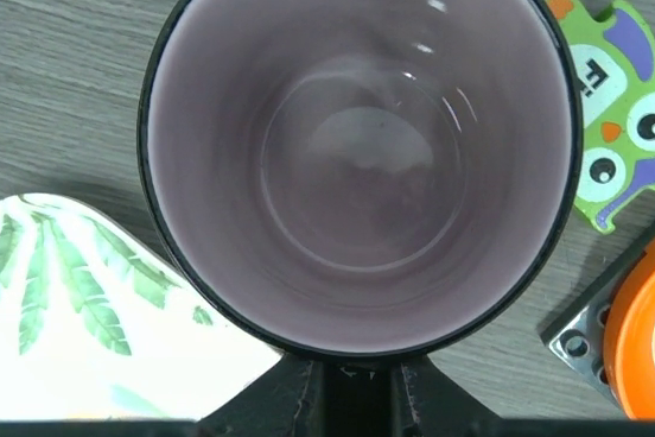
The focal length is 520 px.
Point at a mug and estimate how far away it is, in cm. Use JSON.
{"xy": [360, 112], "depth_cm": 15.1}
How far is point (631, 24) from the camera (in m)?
0.154
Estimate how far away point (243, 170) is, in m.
0.140
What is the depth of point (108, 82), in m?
0.195
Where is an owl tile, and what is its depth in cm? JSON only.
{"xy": [647, 120], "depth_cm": 16.0}
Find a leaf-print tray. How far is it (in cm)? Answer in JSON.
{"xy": [67, 330], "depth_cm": 21.9}
